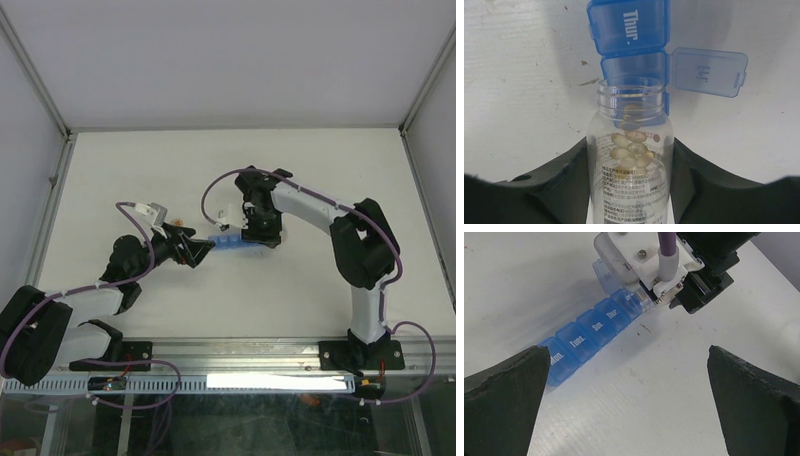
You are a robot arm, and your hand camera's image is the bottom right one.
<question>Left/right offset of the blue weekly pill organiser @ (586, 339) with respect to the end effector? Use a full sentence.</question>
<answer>The left/right displacement of the blue weekly pill organiser @ (586, 339) relative to the tool tip is 1.6 inches to the left.</answer>
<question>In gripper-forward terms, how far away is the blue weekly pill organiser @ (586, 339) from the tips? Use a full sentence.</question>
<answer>The remaining forward travel before the fingers are even with the blue weekly pill organiser @ (586, 339) is 2.8 inches.</answer>
